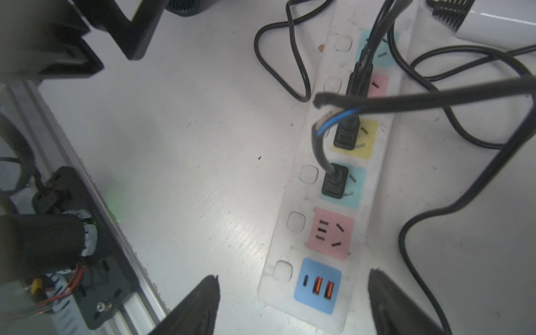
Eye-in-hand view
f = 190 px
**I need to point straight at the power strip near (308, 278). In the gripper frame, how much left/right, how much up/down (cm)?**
right 1.8 cm; down 6.1 cm

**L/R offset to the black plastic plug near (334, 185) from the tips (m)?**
right 0.041 m

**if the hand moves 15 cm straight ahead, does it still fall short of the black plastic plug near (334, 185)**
no

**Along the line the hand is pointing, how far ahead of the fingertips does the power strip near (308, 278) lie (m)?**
0.047 m

